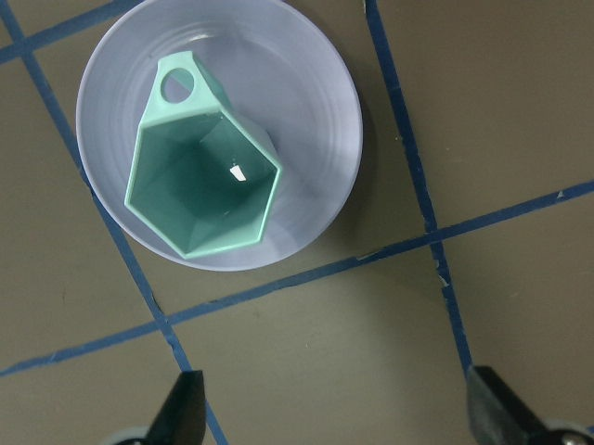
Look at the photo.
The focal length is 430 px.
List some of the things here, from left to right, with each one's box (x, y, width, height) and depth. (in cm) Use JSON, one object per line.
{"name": "white round plate", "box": [76, 0, 286, 271], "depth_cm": 30.8}
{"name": "mint green hexagonal cup", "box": [124, 51, 158, 208], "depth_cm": 33.0}

